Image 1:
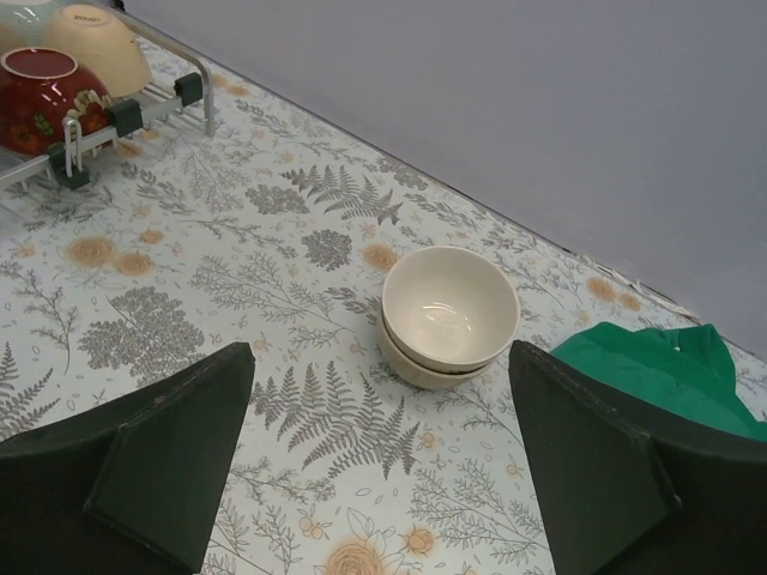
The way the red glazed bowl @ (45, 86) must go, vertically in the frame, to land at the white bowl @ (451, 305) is down.
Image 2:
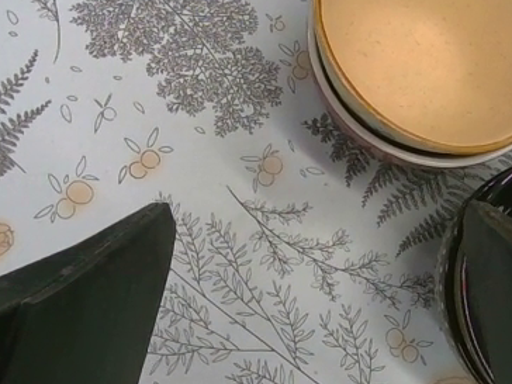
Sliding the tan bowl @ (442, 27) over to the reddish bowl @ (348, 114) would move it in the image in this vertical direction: down.
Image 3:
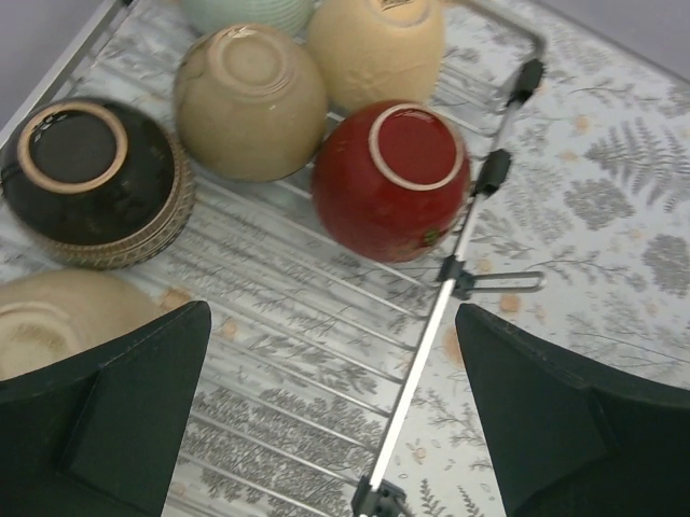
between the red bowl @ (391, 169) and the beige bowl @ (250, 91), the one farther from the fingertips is the beige bowl.
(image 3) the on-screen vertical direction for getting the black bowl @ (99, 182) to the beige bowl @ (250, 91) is up
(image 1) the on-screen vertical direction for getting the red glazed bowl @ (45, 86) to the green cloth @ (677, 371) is down
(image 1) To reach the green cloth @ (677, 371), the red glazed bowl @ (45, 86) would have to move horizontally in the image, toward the right.
